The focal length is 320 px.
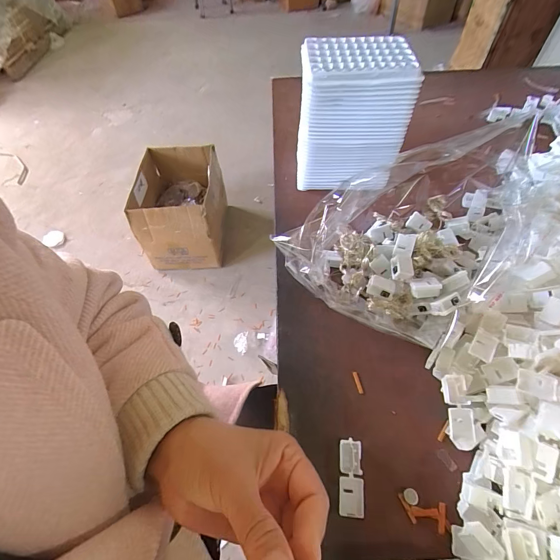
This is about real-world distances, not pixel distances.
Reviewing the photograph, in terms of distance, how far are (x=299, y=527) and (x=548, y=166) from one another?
1.656 feet

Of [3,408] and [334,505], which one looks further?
[334,505]

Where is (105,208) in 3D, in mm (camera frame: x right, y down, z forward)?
(-845, -345, 1573)

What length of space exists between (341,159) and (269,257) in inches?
36.23

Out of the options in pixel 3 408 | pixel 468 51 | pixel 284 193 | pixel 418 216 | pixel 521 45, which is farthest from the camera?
pixel 468 51

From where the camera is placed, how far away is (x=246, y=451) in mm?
206

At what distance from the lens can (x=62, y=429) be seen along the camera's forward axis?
18.5 centimetres

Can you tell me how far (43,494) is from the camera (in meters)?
0.17

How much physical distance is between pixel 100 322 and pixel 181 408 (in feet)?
0.39

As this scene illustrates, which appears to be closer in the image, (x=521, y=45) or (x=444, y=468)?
(x=444, y=468)

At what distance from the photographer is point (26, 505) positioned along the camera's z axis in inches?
6.24

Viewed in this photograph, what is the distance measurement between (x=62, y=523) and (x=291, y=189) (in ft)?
1.44

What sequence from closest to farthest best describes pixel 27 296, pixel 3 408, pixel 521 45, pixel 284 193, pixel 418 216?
pixel 3 408, pixel 27 296, pixel 418 216, pixel 284 193, pixel 521 45

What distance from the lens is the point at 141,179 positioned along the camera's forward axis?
1195mm

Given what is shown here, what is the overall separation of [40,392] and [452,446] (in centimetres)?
32.3

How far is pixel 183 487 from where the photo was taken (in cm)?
19.6

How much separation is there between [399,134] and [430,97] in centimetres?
30.7

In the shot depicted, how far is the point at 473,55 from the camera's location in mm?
1202

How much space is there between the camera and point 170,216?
109.1 centimetres

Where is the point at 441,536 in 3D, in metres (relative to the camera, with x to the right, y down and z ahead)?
(0.128, 0.204, 0.258)

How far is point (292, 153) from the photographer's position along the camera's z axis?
1.752 ft

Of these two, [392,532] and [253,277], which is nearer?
[392,532]

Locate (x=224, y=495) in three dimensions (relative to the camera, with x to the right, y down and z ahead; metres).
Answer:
(-0.030, 0.118, 0.177)
